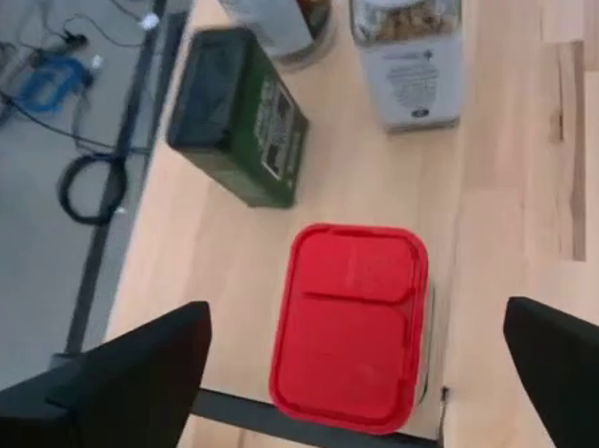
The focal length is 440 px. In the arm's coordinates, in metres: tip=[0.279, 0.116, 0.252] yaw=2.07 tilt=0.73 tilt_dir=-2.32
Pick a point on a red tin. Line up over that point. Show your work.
Red tin: pixel (347, 324)
Going straight down, the gripper lands at: (384, 334)
Gap right in the picture ≈ -0.012 m
Gap up in the picture ≈ 0.003 m
Picture right, in the arm's axes = (cos(yaw), sin(yaw)) = (cos(2.07), sin(2.07)) = (-0.479, 0.878)
Picture up, in the arm's axes = (-sin(yaw), cos(yaw)) = (-0.878, -0.479)
Move = gap right × picture right + gap up × picture up = -0.012 × (-0.479, 0.878) + 0.003 × (-0.878, -0.479) = (0.003, -0.012) m
Goal = tip + move = (0.279, 0.116) + (0.003, -0.012) = (0.282, 0.104) m
Length of the move = √(0.003² + (-0.012)²) = 0.012 m
Lined up before moving (within 0.02 m)? 0.012 < 0.02, so yes
